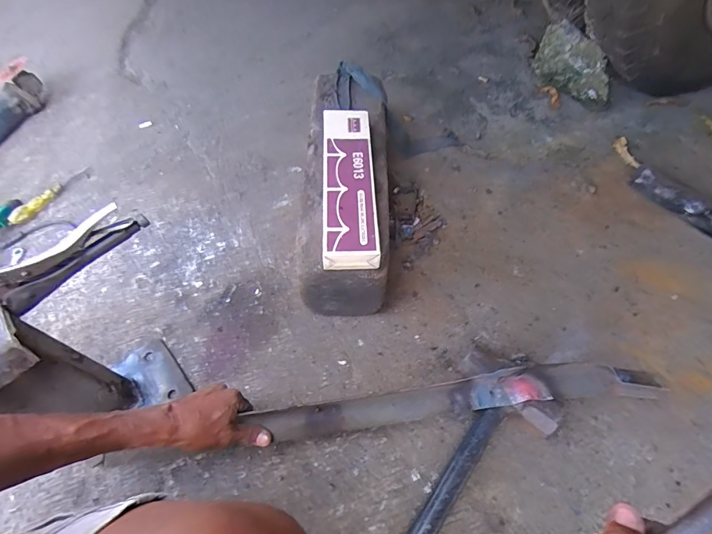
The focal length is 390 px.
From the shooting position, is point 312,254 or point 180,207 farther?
point 180,207

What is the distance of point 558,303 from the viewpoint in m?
0.711

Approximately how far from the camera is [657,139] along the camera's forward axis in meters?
0.971

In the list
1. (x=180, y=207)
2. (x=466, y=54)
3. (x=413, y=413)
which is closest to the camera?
(x=413, y=413)

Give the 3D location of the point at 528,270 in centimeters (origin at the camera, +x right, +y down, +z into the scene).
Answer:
(34.4, 0.6, 75.3)

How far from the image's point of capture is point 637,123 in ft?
3.293

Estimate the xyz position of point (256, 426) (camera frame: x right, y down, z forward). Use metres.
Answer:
(-0.136, 0.219, 0.535)

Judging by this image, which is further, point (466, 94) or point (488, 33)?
point (488, 33)

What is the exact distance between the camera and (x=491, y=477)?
1.815 feet

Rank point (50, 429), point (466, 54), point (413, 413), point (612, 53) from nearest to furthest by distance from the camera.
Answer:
point (50, 429) < point (413, 413) < point (612, 53) < point (466, 54)

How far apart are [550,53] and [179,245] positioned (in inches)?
42.96

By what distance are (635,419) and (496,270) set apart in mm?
330

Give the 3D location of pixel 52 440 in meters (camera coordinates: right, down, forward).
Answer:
(-0.296, 0.170, 0.389)

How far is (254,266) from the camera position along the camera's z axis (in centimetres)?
75.0

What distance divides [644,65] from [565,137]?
0.251 m

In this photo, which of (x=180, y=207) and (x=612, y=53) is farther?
(x=612, y=53)

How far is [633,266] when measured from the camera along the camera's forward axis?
0.760 metres

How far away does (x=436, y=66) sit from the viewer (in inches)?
45.75

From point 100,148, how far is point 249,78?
1.360ft

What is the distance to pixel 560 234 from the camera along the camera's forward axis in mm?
805

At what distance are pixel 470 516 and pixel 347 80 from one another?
797 mm

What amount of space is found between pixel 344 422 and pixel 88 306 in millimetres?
520

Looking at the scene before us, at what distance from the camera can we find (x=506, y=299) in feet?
2.358
